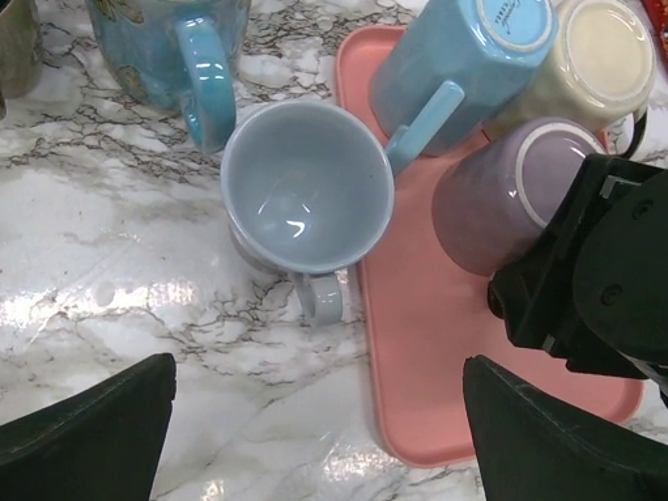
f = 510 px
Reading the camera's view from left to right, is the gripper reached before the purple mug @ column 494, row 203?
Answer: yes
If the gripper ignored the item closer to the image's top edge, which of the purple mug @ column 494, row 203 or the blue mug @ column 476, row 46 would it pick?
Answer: the purple mug
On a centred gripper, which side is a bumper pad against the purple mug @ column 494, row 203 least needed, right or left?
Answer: left
